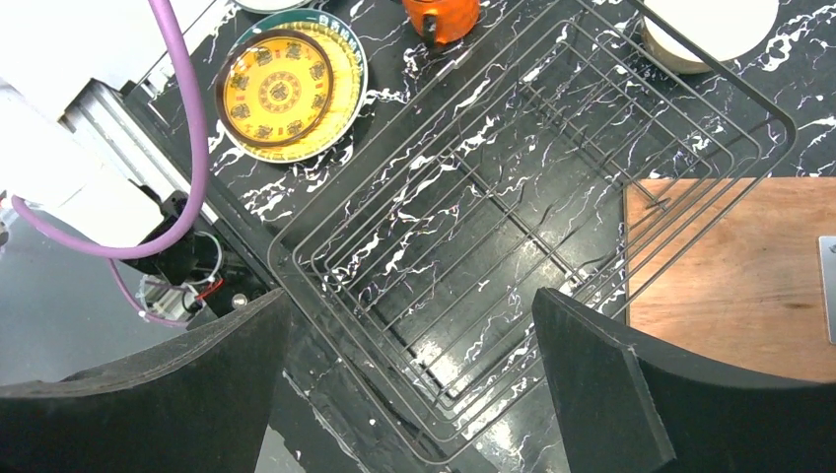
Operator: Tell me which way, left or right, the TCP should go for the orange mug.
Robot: right
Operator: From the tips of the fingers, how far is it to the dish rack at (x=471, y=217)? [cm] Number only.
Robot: 34.2
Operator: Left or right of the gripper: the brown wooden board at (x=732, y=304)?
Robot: right
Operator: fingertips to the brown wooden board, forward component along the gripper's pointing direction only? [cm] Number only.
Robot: 13.0
